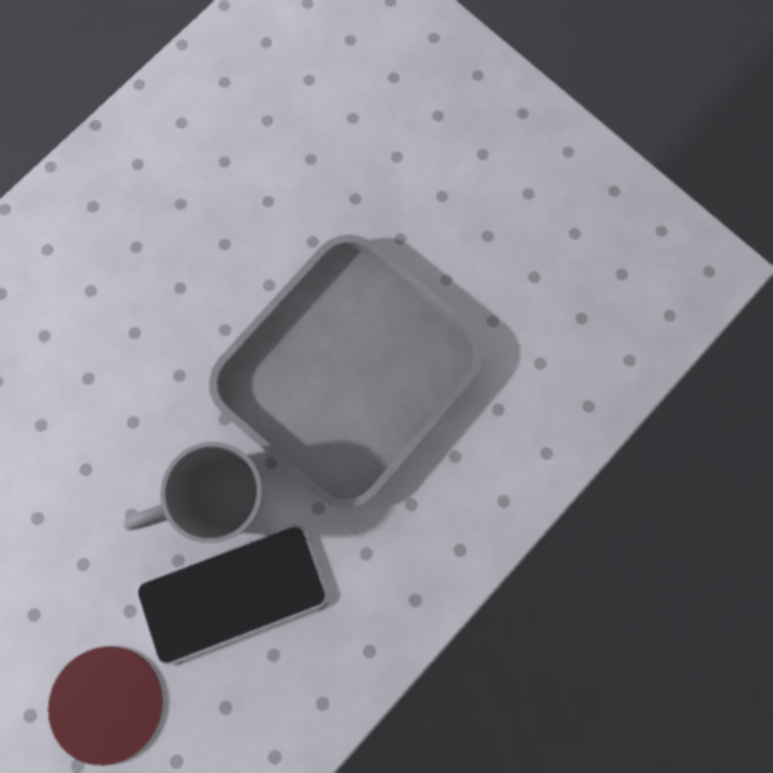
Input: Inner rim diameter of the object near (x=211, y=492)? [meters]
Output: 0.07
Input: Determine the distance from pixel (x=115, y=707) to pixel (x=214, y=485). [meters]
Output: 0.19
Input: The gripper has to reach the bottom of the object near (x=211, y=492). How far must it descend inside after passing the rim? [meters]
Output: 0.07
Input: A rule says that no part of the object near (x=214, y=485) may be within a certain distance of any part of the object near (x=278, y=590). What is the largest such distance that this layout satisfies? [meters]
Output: 0.01
